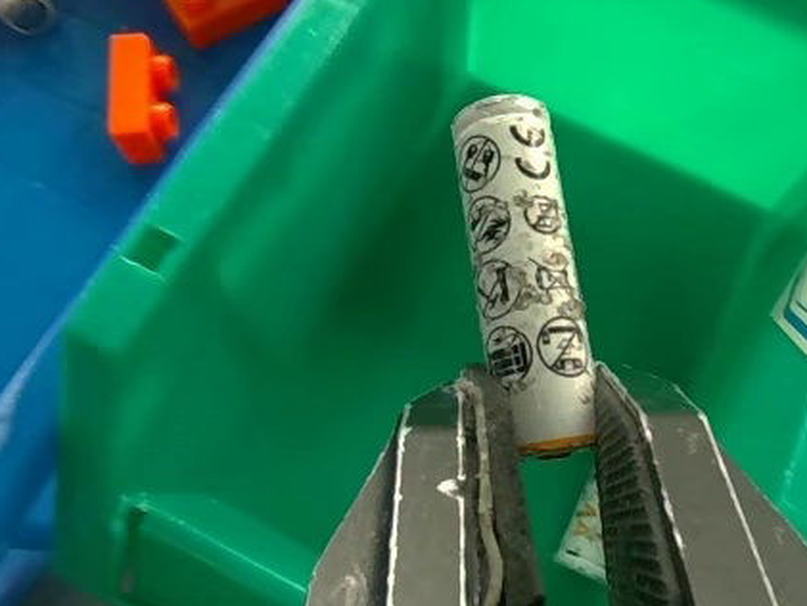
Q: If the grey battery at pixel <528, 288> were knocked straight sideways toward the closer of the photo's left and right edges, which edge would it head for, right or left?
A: right
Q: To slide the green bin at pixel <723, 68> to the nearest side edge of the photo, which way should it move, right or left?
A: right
